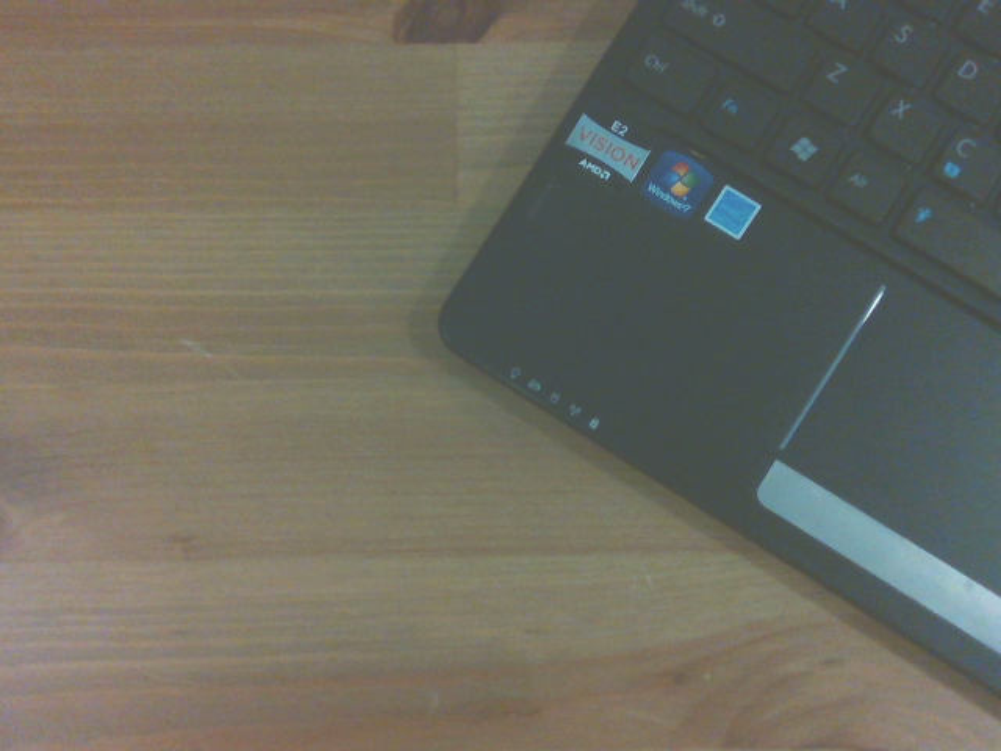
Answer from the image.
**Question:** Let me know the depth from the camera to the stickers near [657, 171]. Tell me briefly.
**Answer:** The camera is 23.7 cm from the stickers near [657, 171].

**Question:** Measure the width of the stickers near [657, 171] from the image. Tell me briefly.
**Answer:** About 1.4 cm across.

